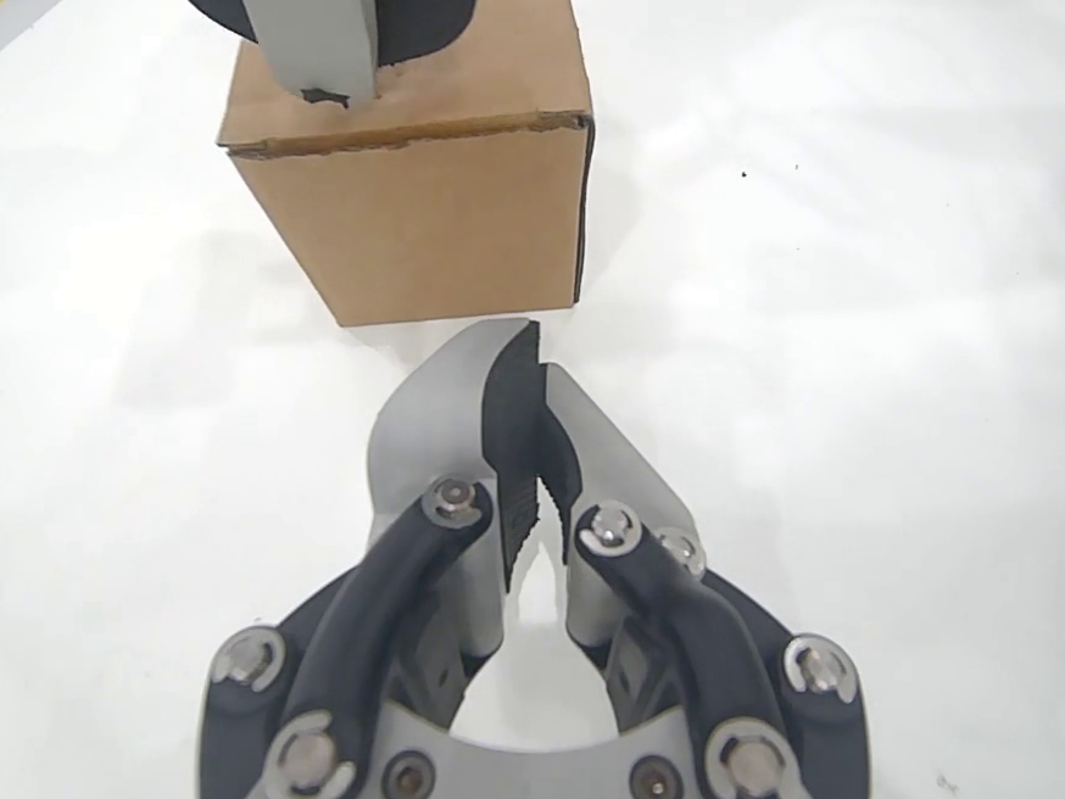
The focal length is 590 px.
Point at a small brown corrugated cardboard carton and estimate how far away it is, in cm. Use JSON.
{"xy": [434, 200], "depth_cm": 14.7}
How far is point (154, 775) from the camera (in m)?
0.145
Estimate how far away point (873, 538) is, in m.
0.165
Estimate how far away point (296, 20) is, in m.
0.101
